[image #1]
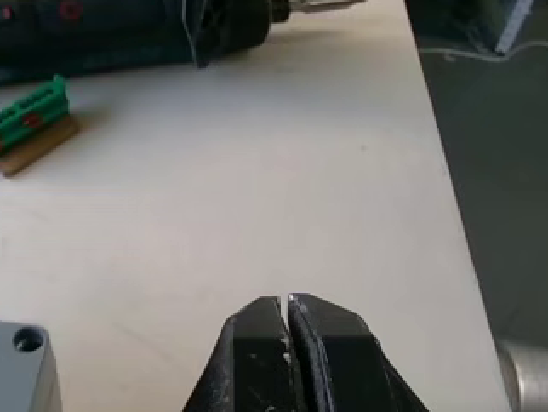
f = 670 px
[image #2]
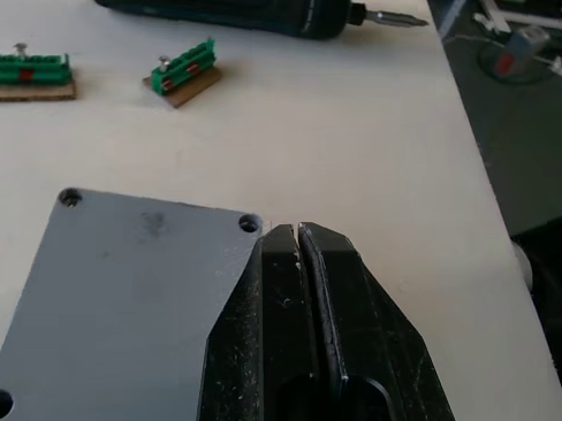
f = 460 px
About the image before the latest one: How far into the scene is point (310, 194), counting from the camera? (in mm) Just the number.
291
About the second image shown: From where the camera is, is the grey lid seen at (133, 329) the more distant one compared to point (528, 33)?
nope
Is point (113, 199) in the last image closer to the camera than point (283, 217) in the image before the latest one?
yep
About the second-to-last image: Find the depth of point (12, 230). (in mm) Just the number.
249
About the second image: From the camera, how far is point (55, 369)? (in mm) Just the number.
122
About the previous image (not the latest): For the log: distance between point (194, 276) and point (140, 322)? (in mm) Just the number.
29
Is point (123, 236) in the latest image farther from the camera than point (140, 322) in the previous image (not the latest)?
nope
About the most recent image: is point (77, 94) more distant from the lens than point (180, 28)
nope
